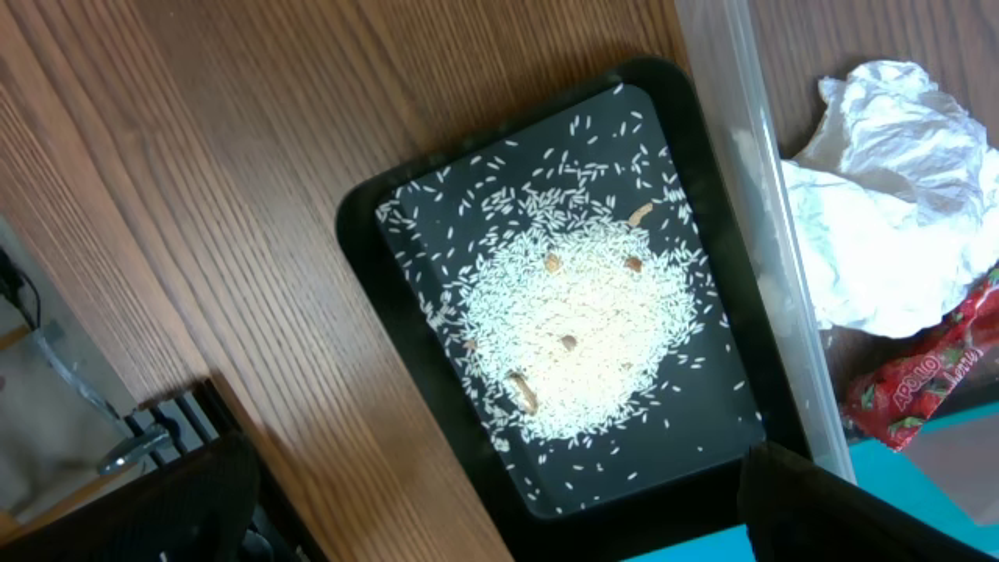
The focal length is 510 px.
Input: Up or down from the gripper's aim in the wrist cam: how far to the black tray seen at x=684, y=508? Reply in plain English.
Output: Should be 8.0 in down.
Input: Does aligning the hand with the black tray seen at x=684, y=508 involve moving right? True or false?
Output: true
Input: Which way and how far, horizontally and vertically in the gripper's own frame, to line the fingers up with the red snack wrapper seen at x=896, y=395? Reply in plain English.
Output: It's 8.4 in to the right and 4.0 in down.
